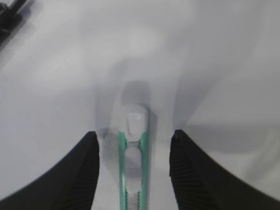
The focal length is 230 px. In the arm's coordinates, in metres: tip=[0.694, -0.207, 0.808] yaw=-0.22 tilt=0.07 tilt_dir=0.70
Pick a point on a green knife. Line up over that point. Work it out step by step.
Green knife: pixel (134, 154)
Spot straight below the gripper: (133, 137)
Gap right in the picture ≈ 0.001 m
Gap up in the picture ≈ -0.007 m
Picture right, in the arm's axes = (cos(yaw), sin(yaw)) = (cos(-0.22), sin(-0.22)) = (0.976, -0.218)
Picture up, in the arm's axes = (-sin(yaw), cos(yaw)) = (0.218, 0.976)
Move = gap right * picture right + gap up * picture up = 0.001 * (0.976, -0.218) + (-0.007) * (0.218, 0.976) = (-0.001, -0.007) m
Goal = tip + move = (0.694, -0.207) + (-0.001, -0.007) = (0.693, -0.214) m
Distance to move = sqrt((-0.001)^2 + (-0.007)^2) = 0.007 m
Lined up already (within 0.02 m)? 0.007 < 0.02, so yes
